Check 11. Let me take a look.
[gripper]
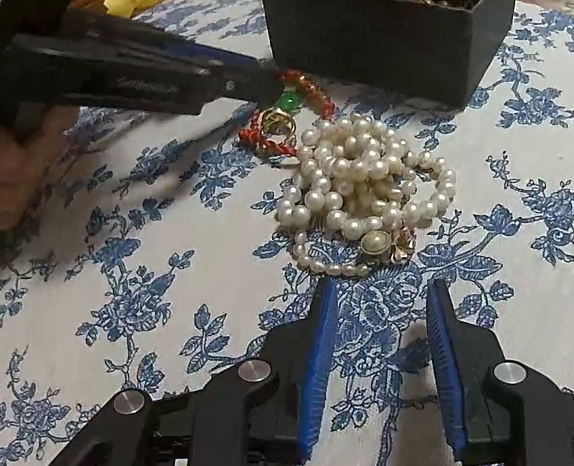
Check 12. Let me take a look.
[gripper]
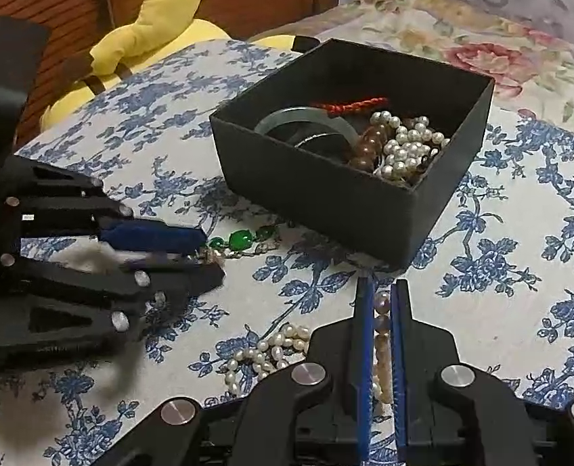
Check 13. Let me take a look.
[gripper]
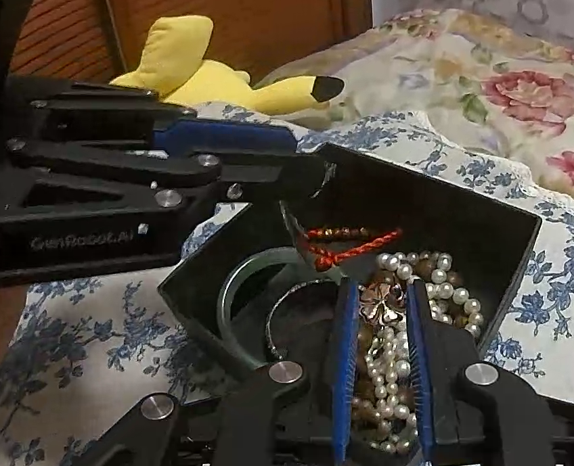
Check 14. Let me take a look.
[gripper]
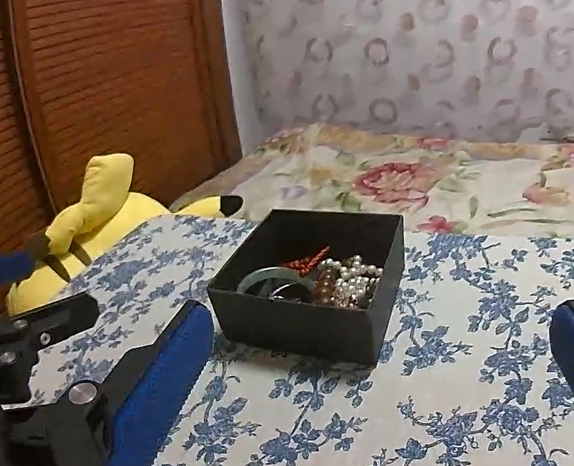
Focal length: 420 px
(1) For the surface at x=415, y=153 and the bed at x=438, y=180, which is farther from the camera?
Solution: surface at x=415, y=153
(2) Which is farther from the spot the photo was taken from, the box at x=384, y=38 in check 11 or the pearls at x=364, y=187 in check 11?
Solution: box
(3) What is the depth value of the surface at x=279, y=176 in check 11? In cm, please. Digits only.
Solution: 19.1
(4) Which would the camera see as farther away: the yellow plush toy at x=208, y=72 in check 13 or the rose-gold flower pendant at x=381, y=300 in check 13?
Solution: yellow plush toy
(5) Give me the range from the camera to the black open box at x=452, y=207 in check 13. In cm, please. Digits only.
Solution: 19.4
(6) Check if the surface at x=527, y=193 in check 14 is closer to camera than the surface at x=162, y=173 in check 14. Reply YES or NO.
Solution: YES.
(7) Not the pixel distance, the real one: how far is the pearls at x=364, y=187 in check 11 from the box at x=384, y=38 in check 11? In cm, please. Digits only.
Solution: 9.0
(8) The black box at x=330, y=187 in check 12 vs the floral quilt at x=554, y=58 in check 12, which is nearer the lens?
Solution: black box
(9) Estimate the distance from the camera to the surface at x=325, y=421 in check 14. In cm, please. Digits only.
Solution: 25.7
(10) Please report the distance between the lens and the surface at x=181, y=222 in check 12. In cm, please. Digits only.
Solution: 25.7
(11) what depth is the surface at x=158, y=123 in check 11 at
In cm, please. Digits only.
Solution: 24.3
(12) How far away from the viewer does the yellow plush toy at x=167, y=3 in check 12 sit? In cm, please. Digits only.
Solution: 60.9
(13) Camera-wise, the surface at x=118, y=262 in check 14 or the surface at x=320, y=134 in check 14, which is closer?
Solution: surface at x=118, y=262 in check 14
